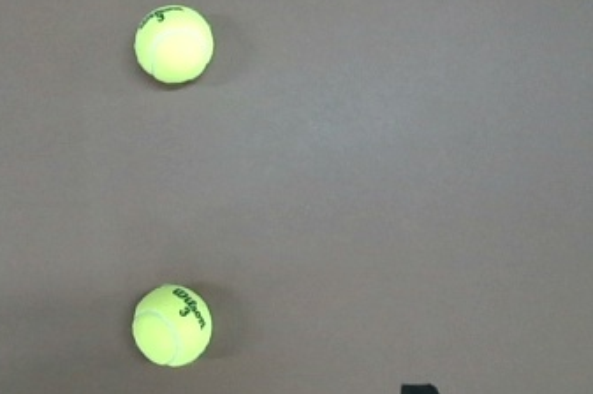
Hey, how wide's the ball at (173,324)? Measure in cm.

around 6.7 centimeters

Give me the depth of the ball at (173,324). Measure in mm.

around 562 millimeters

